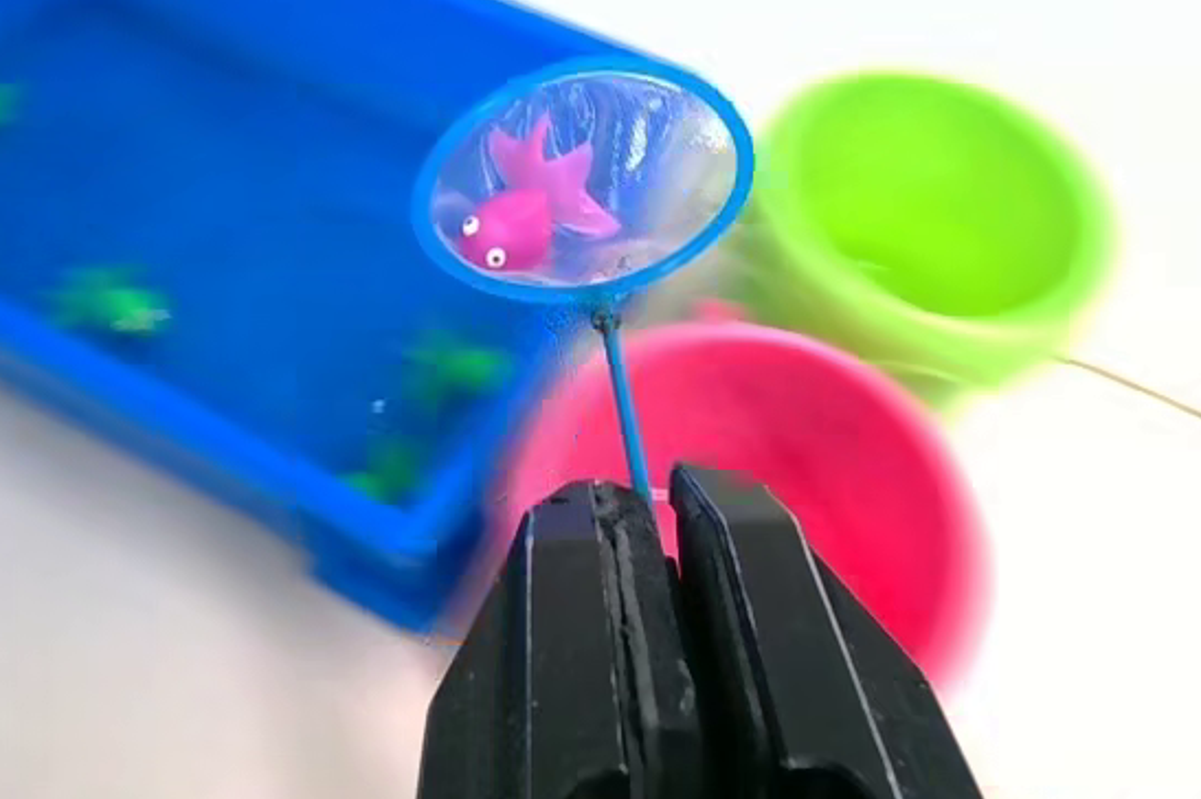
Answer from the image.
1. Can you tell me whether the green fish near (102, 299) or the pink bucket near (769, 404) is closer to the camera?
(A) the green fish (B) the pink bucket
(B)
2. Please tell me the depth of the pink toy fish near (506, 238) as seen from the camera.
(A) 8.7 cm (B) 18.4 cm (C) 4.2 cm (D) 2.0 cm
(B)
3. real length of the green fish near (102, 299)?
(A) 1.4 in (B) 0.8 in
(A)
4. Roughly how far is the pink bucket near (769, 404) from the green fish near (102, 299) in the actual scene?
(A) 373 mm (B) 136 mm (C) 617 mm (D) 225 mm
(D)
